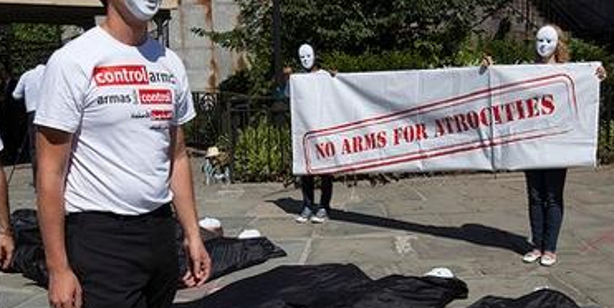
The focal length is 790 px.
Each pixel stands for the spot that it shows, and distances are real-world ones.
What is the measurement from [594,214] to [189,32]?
12924 millimetres

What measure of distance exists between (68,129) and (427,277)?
3.38 meters

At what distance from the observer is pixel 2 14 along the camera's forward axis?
43.6 feet

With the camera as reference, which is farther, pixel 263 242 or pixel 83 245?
pixel 263 242

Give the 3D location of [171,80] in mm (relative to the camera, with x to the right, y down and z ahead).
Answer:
(-487, -264, 2843)

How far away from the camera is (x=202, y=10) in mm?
19329

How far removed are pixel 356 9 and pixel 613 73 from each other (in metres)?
4.28

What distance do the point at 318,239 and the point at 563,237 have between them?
7.60 feet

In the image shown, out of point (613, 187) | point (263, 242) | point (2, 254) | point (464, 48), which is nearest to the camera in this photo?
point (2, 254)

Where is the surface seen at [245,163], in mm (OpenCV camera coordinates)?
(-875, 131, 11298)

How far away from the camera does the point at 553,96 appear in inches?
272

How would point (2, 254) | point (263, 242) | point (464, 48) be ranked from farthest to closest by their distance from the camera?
point (464, 48) > point (263, 242) > point (2, 254)

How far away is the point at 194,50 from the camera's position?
1938cm

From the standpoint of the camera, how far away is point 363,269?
21.1ft

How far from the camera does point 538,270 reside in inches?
245

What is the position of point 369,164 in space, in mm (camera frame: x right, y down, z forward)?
(635, 109, 7934)

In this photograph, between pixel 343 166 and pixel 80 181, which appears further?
pixel 343 166

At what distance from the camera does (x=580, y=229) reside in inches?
302

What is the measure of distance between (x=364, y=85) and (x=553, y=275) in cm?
286

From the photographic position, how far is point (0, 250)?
12.6ft

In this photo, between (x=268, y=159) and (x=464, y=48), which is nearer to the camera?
(x=268, y=159)

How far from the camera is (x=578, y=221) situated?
804cm

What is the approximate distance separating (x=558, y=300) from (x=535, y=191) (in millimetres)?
1912
